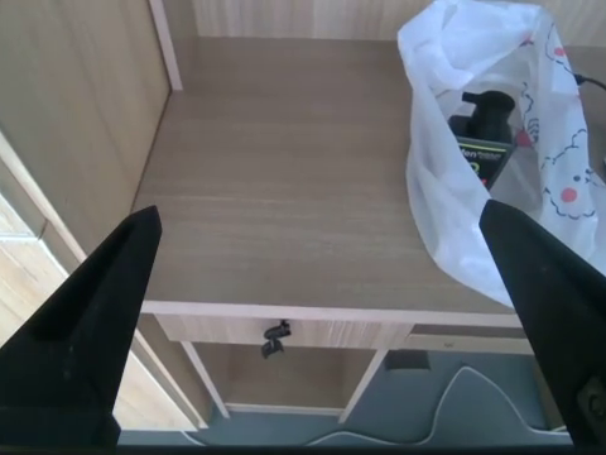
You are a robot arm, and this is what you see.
farther-by the surface at (529, 369) vs the surface at (5, 400) - 102.9 cm
farthest of the surface at (345, 402) and the surface at (539, 180) - the surface at (345, 402)
distance camera to the surface at (184, 183) - 47.3 cm
the surface at (273, 368) depth from viewpoint - 91.5 cm
Euclidean distance the surface at (184, 183) to the surface at (273, 368) - 57.5 cm
the surface at (1, 243) distance to camera - 30.3 cm
